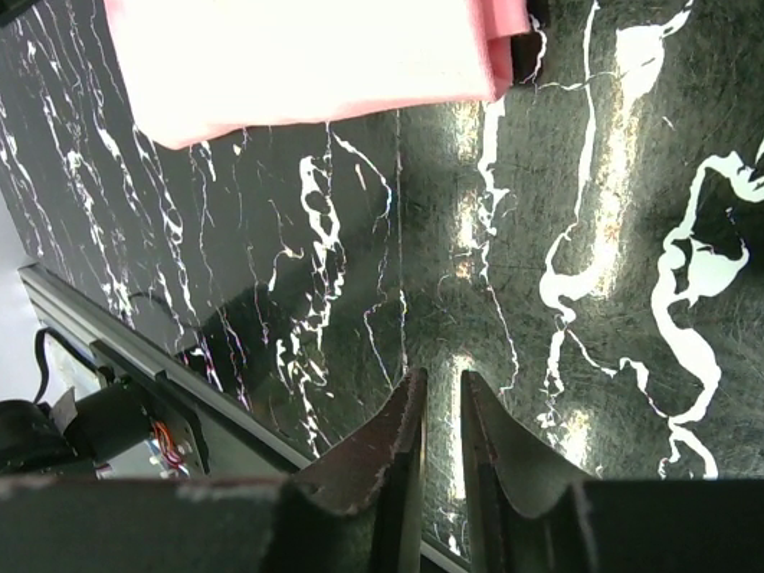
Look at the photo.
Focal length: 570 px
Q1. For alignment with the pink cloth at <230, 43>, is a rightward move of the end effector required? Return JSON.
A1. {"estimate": false}

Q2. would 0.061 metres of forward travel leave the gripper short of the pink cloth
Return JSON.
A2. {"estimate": true}

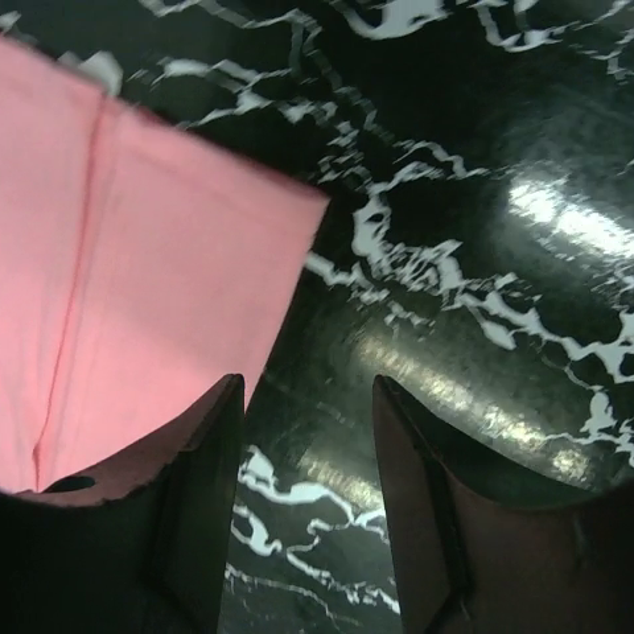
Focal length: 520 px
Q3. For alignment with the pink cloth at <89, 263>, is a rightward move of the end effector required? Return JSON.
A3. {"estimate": false}

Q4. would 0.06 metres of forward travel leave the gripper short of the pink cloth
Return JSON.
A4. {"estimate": true}

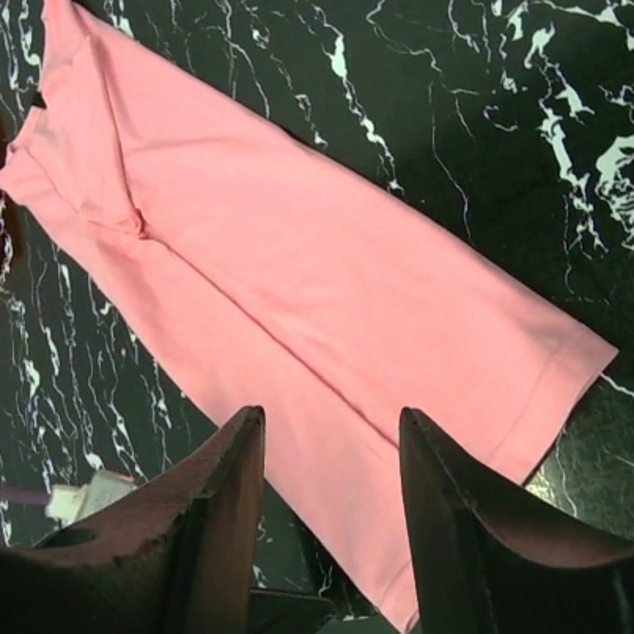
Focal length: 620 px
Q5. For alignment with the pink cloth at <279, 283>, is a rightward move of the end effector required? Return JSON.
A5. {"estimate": false}

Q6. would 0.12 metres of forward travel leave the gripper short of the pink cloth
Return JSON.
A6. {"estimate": true}

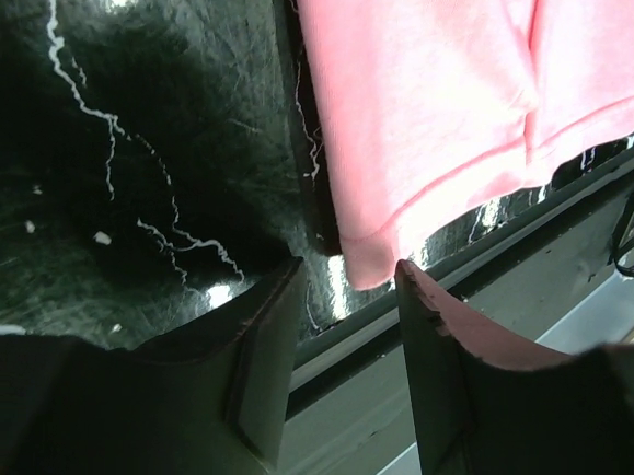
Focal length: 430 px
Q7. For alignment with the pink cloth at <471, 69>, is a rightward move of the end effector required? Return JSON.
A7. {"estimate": true}

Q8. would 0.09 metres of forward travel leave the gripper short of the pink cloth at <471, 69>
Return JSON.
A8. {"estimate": false}

